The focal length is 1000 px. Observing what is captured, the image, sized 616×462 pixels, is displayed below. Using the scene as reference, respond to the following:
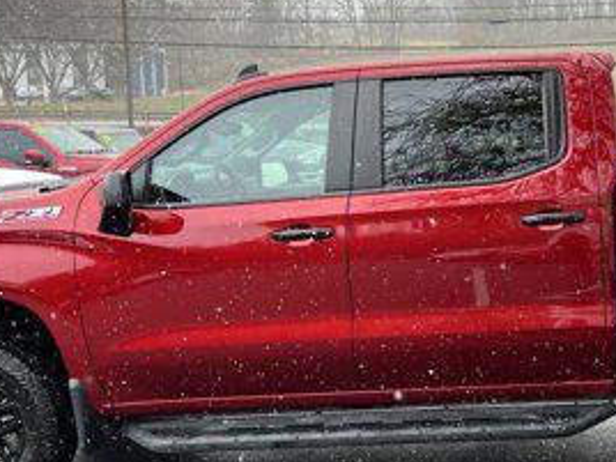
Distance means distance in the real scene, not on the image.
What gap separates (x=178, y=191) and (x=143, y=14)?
1650 inches

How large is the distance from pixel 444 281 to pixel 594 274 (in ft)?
2.13

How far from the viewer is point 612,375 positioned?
4.32 meters

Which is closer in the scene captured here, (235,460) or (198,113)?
(198,113)

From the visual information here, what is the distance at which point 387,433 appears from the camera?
4295mm

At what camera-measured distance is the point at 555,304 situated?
4243 millimetres

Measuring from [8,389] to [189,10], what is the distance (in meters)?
35.1

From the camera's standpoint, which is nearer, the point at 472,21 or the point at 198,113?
the point at 198,113

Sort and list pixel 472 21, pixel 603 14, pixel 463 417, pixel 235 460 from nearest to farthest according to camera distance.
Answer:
pixel 463 417 → pixel 235 460 → pixel 472 21 → pixel 603 14

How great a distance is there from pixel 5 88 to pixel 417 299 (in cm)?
5286

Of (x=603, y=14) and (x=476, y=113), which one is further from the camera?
(x=603, y=14)

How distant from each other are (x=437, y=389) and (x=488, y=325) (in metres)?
0.39

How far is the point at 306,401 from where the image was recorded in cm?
455

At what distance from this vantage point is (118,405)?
4.70 m

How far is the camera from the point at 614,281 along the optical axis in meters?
4.20

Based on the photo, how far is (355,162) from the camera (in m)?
4.49

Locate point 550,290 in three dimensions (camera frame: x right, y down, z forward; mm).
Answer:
(1050, 259, 4233)

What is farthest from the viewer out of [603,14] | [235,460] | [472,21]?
[603,14]

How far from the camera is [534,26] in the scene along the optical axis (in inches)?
501

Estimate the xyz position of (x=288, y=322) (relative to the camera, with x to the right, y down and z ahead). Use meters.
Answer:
(-0.08, 0.41, 4.46)

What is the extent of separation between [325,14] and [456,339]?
29.7ft

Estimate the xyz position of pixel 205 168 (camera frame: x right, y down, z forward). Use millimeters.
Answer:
(-453, -279, 4646)

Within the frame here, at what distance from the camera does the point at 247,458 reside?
5505 millimetres
